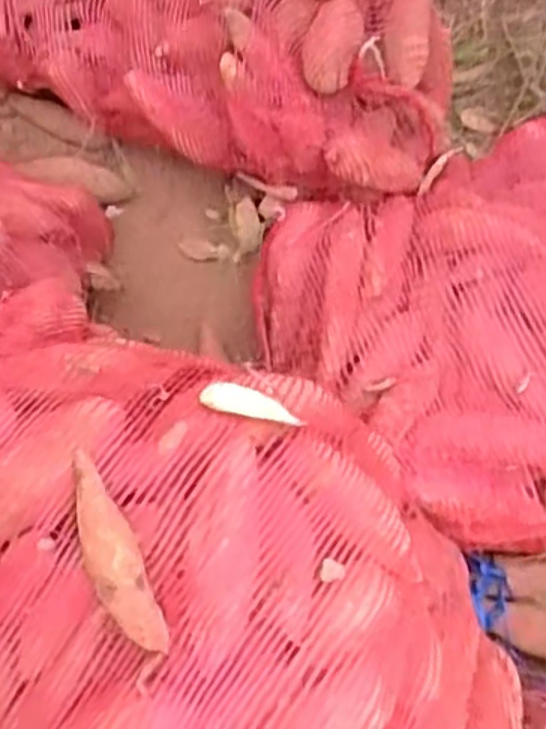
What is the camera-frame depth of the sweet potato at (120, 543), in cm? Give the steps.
Edges: (78, 451), (148, 654)
Real span across the line of sight: about 15.3 cm
Span in the image = sqrt((148 - 78)^2 + (654 - 451)^2) = 215 px
Focal length: about 840 px
Distance from the camera = focal length * real span / span in the image = 840 * 15.3 / 215 = 59.8 cm
